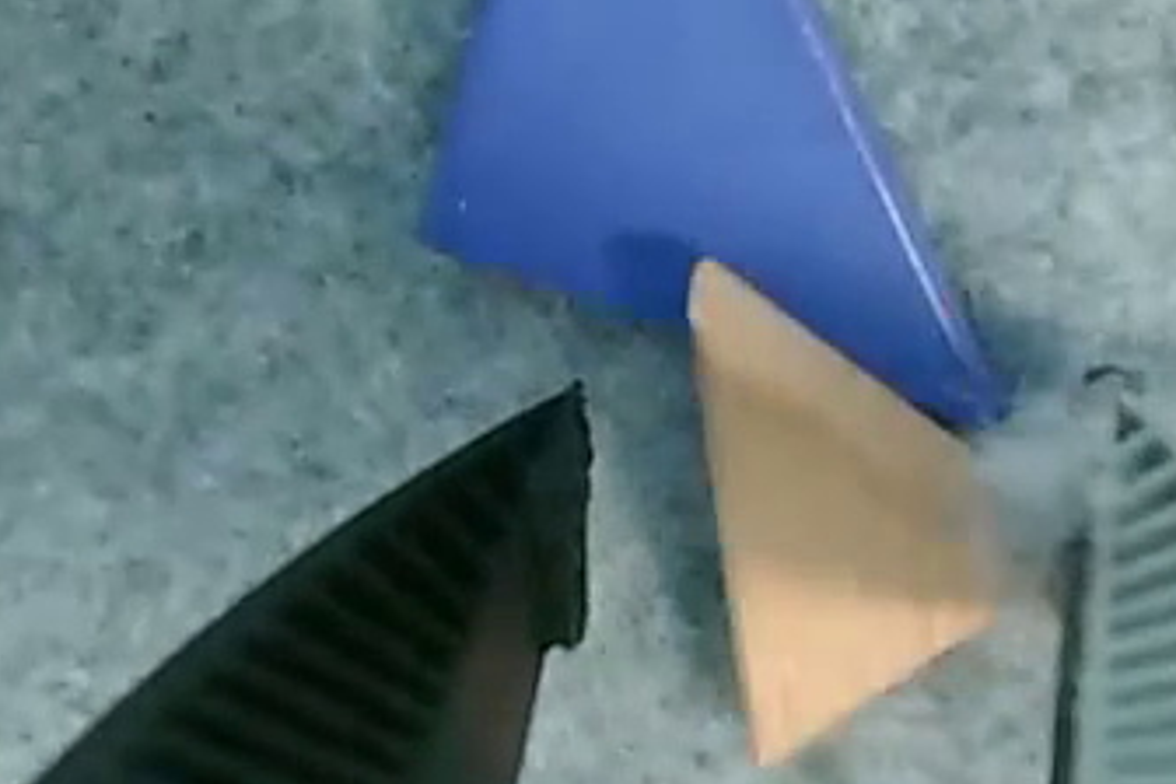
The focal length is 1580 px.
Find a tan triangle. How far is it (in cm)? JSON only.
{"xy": [827, 540], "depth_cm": 12.3}
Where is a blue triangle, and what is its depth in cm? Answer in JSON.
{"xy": [656, 71], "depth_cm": 11.7}
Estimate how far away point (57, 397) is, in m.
0.135
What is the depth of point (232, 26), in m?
0.124
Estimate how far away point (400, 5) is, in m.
0.122
